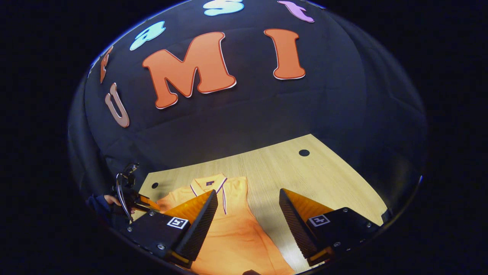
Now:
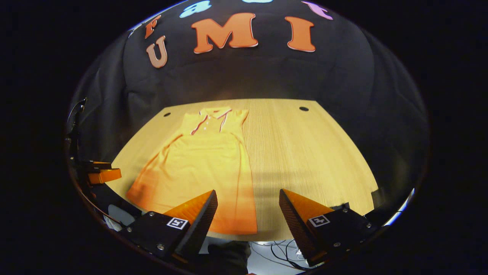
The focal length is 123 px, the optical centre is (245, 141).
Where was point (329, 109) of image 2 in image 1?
[326, 135]
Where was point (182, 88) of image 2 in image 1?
[159, 152]
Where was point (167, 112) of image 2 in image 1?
[154, 182]
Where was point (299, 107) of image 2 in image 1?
[299, 152]
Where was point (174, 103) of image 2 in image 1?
[158, 168]
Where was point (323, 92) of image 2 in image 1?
[317, 122]
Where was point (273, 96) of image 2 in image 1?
[265, 143]
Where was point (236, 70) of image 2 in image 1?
[217, 124]
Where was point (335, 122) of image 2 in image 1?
[342, 161]
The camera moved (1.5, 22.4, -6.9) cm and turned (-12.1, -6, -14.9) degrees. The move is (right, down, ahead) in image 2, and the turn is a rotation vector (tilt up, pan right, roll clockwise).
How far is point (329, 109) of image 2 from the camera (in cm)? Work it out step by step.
Same point in image 1: (326, 135)
Lens distortion: too large to triangulate
Estimated depth: about 68.2 cm
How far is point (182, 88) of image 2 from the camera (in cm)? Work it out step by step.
Same point in image 1: (159, 152)
Lens distortion: too large to triangulate
Estimated depth: about 64.8 cm
